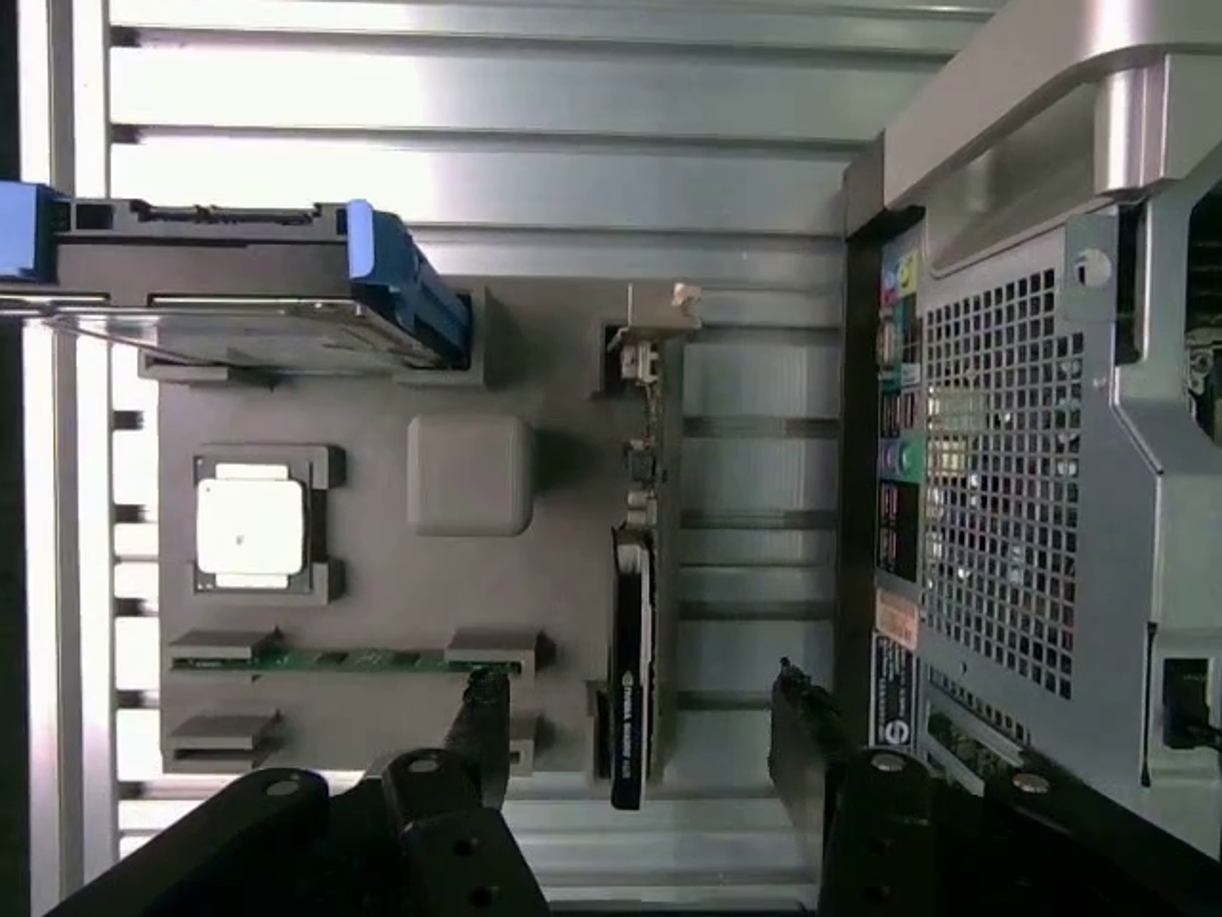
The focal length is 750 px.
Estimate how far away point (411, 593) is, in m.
0.316
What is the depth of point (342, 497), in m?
0.313
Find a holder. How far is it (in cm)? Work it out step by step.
Pixel: (468, 478)
Endpoints: (407, 475), (533, 475)
Apparent size = 533 - 407 = 126 px
Physical size ≈ 2.9 cm
Depth = focal length · physical size / apparent size = 750 · 2.9 / 126 = 17.3 cm
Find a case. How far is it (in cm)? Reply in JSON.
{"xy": [1030, 442], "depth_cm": 20.4}
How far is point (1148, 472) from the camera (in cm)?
16.0
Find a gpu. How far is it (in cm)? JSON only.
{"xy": [631, 629], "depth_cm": 24.4}
